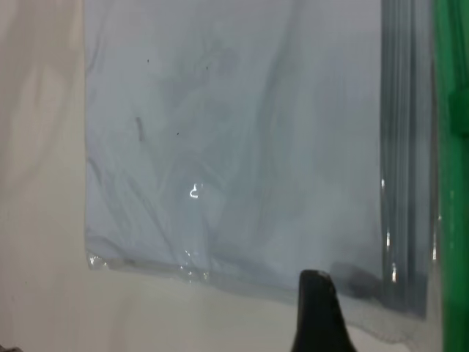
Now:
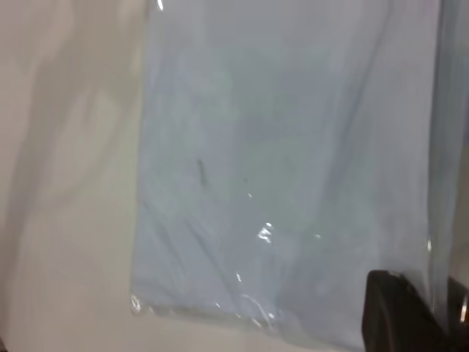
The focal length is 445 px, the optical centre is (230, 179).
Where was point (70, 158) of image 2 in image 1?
[29, 137]
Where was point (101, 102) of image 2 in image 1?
[50, 75]
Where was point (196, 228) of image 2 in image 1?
[148, 178]
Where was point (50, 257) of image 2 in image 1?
[22, 238]
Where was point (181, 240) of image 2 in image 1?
[135, 194]
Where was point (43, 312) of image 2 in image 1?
[22, 292]
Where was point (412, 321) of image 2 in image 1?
on the gripper
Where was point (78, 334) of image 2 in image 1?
[55, 306]
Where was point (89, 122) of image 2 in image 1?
[41, 97]
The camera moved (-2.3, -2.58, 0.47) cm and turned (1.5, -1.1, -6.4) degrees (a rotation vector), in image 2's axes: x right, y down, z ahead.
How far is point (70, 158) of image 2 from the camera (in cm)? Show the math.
In image 1: (29, 137)
Lens distortion: small
Corrected for the turn = (29, 137) rotated by (-1.5, 1.1, 6.4) degrees = (45, 128)
Parallax in y = 128 − 158 = -30 px
Pixels from centre = 128 − 179 = -51 px
Depth = (focal length × move down − pixels from centre × move ahead) ÷ parallax = (445 × (-2.58) − (-51) × 0.47) ÷ (-30) = (-1148.1 − (-23.97)) ÷ (-30) = -1124.13 ÷ (-30) = 37.5 cm
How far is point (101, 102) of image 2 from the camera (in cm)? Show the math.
In image 1: (50, 75)
Lens distortion: small
Corrected for the turn = (50, 75) rotated by (-1.5, 1.1, 6.4) degrees = (73, 69)
Parallax in y = 69 − 102 = -33 px
Pixels from centre = 69 − 179 = -110 px
Depth = (focal length × move down − pixels from centre × move ahead) ÷ parallax = (445 × (-2.58) − (-110) × 0.47) ÷ (-33) = (-1148.1 − (-51.7)) ÷ (-33) = -1096.4 ÷ (-33) = 33.2 cm
